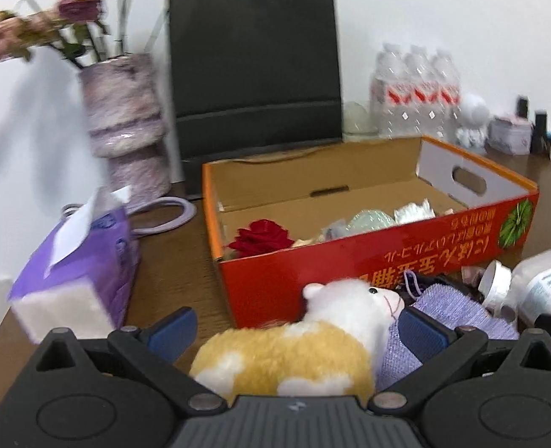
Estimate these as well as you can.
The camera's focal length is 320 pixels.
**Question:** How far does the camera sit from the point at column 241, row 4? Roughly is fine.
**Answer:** 38 cm

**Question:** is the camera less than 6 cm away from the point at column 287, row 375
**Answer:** no

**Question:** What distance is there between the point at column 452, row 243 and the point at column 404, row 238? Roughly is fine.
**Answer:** 6 cm

